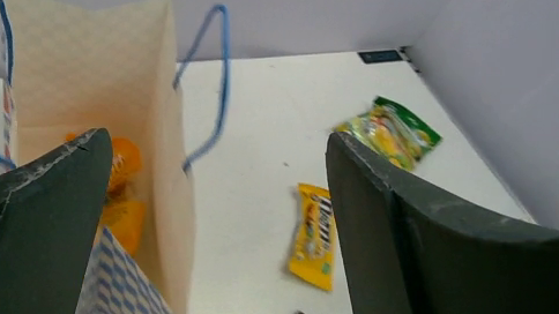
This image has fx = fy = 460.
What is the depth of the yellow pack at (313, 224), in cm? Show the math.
True size ≈ 13.0 cm
Endpoints: (309, 283), (317, 187)
Size in the image = √((317 - 309)² + (283 - 187)²) = 96 px
Depth = focal length · true size / size in the image = 460 · 13.0 / 96 = 62.3 cm
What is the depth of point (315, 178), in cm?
68.3
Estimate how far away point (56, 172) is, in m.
0.107
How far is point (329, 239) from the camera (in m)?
0.604
